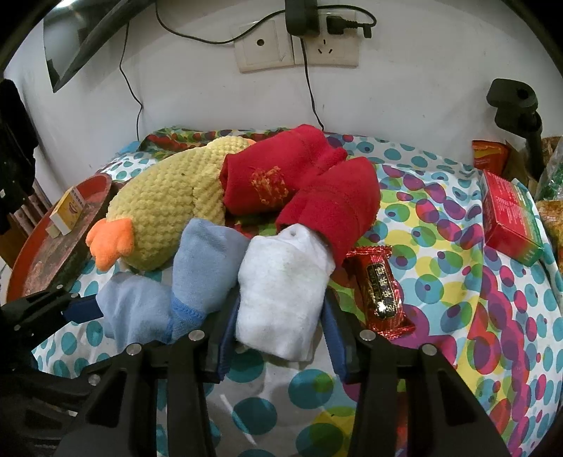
the white sock at (284, 273) width (real) (millimeters): 43
the polka-dot bedsheet at (435, 270) distance from lens (millimeters): 134
dist the red snack packet at (386, 318) to the yellow plush duck at (147, 216) (millimeters): 162
real distance the white sock at (284, 273) to the polka-dot bedsheet at (435, 270) (millimeters): 123
the yellow plush duck at (147, 216) z distance from camera (millimeters): 127
distance from camera to the white sock at (284, 273) (millimeters): 95
